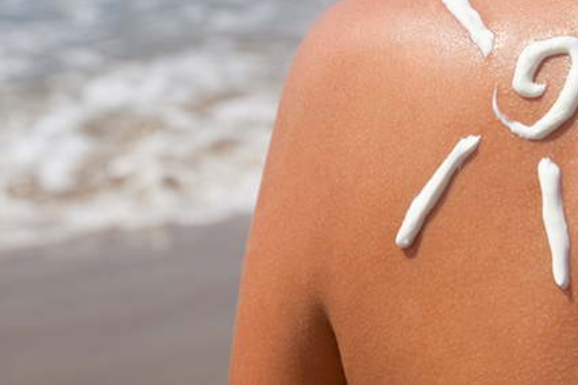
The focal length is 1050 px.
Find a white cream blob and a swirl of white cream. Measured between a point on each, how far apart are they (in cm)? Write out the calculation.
White cream blob: pixel (555, 220), depth ≈ 36.3 cm
Swirl of white cream: pixel (538, 89), depth ≈ 37.1 cm
Offset across the image ≈ 4.5 cm
Depth offset = 37.1 - 36.3 = 0.8 cm
Distance = √(offset across the image² + depth offset²) = √(4.5² + 0.8²) = 4.6 cm
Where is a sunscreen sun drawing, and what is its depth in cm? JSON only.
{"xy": [561, 107], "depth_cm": 37.0}
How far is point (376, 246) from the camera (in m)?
0.39
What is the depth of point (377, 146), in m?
0.39
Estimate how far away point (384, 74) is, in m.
0.39
